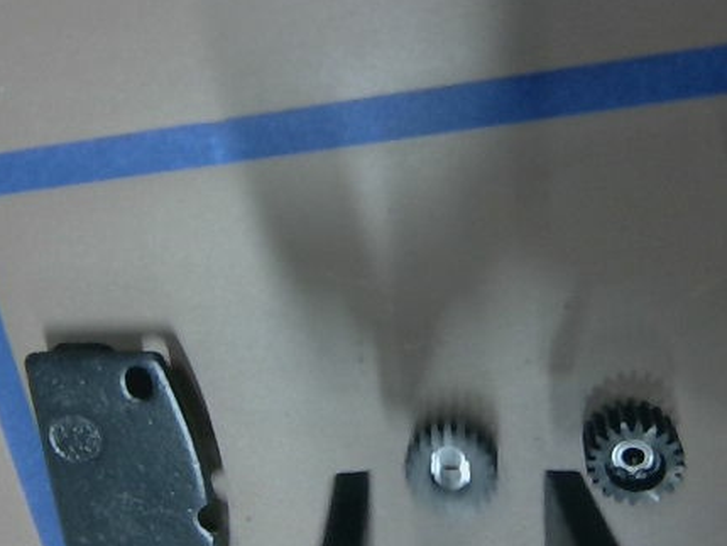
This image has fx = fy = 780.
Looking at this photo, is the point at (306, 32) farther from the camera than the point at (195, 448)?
nope

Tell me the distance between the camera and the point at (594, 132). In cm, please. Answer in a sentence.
The camera is separated from the point at (594, 132) by 16.0 cm.

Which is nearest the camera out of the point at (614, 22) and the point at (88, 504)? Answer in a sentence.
Of the point at (614, 22) and the point at (88, 504), the camera is closer to the point at (614, 22).

